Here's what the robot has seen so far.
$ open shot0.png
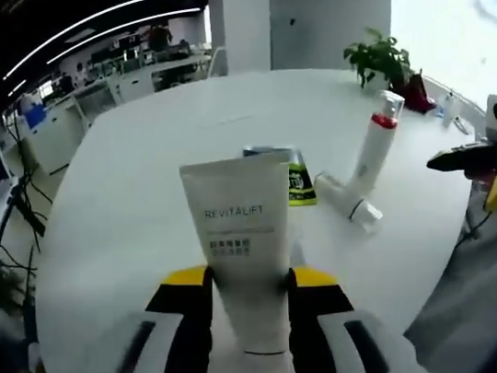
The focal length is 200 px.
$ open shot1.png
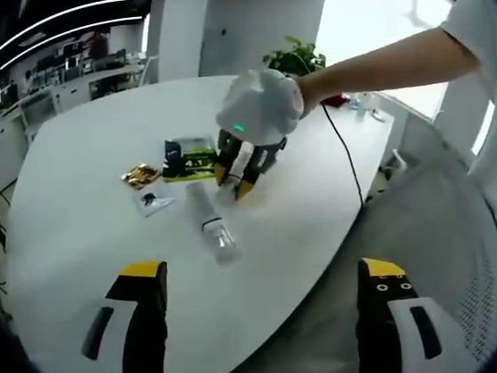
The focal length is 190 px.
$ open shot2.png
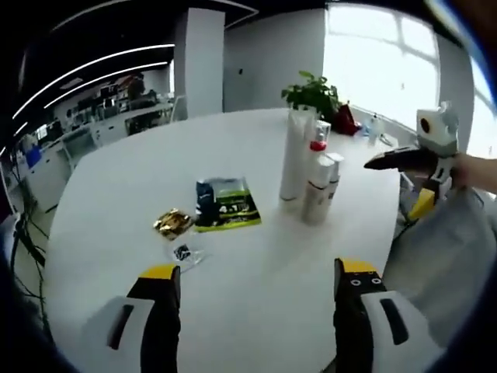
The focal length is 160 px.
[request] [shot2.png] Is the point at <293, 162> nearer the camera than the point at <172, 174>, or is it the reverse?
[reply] The point at <293, 162>.
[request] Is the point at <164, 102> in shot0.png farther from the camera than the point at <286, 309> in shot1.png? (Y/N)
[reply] Y.
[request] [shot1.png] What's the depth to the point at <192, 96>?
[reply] 73.6 centimeters.
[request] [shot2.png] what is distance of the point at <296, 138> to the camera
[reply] 22.8 centimeters.
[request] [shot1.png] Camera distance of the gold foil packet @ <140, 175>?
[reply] 32.5 centimeters.
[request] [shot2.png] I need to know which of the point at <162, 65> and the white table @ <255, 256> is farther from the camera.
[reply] The point at <162, 65>.
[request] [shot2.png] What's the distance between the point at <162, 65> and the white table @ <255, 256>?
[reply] 552.9 centimeters.
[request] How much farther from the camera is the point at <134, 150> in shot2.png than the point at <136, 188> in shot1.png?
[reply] 27.2 centimeters.
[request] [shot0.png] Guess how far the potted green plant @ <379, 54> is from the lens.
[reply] 58.3 centimeters.
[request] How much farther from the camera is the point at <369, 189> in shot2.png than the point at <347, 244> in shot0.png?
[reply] 15.7 centimeters.
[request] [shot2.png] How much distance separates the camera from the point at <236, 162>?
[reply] 48.1 centimeters.
